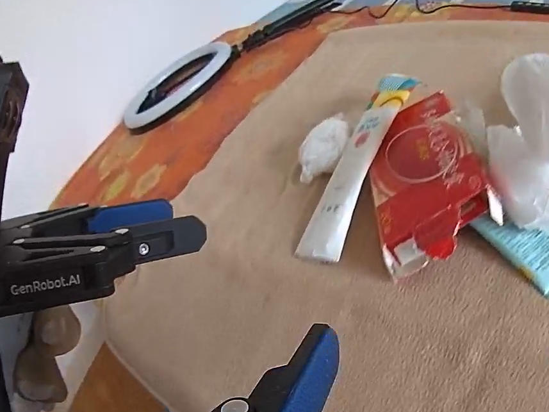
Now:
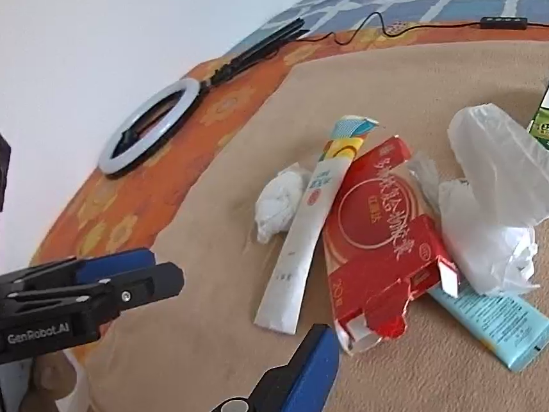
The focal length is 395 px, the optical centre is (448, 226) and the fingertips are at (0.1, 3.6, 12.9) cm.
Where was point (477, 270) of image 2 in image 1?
[521, 202]
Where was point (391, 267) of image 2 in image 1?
[441, 196]
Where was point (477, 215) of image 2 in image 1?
[524, 153]
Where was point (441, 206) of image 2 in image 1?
[489, 146]
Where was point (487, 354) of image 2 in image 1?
[525, 282]
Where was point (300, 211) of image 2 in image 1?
[347, 152]
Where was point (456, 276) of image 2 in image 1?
[501, 207]
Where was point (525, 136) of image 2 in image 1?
out of view
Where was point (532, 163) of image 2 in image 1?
out of view
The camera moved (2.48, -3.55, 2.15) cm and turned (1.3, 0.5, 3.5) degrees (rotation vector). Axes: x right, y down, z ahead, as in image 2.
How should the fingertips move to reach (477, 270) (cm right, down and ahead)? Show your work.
Same point in image 1: (521, 202)
Lens distortion: small
Without the rotation = (521, 202) rotated by (-1.3, -0.5, -3.5) degrees = (516, 207)
Disparity in y = 207 - 270 = -63 px
Pixels from centre = 207 - 226 = -19 px
Depth = (focal length * move down - pixels from centre * move ahead) / disparity = (395 * (-3.55) - (-19) * 2.15) / (-63) = (-1402.25 - (-40.85)) / (-63) = -1361.4 / (-63) = 21.6 cm
Right of the camera = (x - centre x) * depth / focal length = (477 - 448) * 21.6 / 395 = 1.6 cm
Down from the camera = (y - centre y) * depth / focal length = (270 - 226) * 21.6 / 395 = 2.4 cm
Offset = (right, down, depth) - fingertips = (1.6, 2.4, 21.6) - (0.1, 3.6, 12.9) = (1.5, -1.2, 8.7) cm
If I closed now, would that point be between the fingertips? no
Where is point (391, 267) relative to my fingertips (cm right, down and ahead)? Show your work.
Same point in image 1: (441, 196)
Lens distortion: small
Without the rotation = (441, 196) rotated by (-1.3, -0.5, -3.5) degrees = (436, 206)
Disparity in y = 206 - 267 = -61 px
Pixels from centre = 206 - 226 = -20 px
Depth = (focal length * move down - pixels from centre * move ahead) / disparity = (395 * (-3.55) - (-20) * 2.15) / (-61) = (-1402.25 - (-43)) / (-61) = -1359.25 / (-61) = 22.3 cm
Right of the camera = (x - centre x) * depth / focal length = (391 - 448) * 22.3 / 395 = -3.2 cm
Down from the camera = (y - centre y) * depth / focal length = (267 - 226) * 22.3 / 395 = 2.3 cm
Offset = (right, down, depth) - fingertips = (-3.2, 2.3, 22.3) - (0.1, 3.6, 12.9) = (-3.3, -1.3, 9.4) cm
If I closed now, would that point be between the fingertips? no
